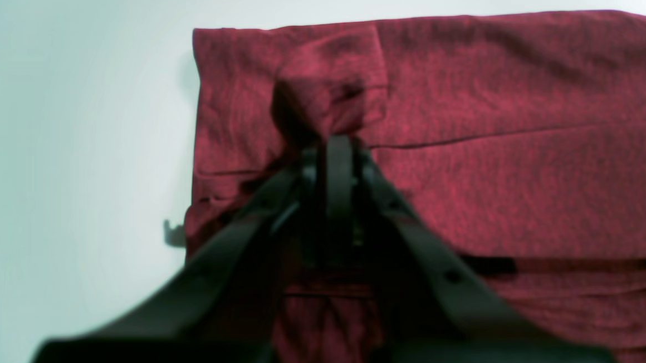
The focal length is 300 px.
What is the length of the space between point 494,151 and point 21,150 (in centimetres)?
28.0

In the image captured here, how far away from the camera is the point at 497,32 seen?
13.4cm

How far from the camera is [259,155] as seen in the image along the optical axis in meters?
0.144

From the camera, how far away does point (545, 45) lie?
13.1cm

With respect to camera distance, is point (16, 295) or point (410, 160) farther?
point (16, 295)

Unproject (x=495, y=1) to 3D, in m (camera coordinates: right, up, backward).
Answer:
(0.084, 0.088, -0.144)

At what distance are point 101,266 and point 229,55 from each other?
146 millimetres

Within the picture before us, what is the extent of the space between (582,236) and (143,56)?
0.243 metres

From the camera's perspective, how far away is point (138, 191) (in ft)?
0.594

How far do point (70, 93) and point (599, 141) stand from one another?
287 mm

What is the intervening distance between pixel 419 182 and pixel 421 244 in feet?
0.209

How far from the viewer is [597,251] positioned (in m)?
0.117

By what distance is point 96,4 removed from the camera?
0.192 meters

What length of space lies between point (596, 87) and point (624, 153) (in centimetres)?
3.2

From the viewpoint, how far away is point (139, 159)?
0.595 ft

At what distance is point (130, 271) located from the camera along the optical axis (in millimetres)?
179

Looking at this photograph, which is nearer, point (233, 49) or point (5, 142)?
point (233, 49)

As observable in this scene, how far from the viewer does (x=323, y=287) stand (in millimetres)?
134

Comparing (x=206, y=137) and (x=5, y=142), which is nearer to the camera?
(x=206, y=137)

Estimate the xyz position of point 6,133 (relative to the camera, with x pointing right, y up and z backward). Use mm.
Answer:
(-208, 32, -204)

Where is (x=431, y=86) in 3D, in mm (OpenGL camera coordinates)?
(50, 44, -138)
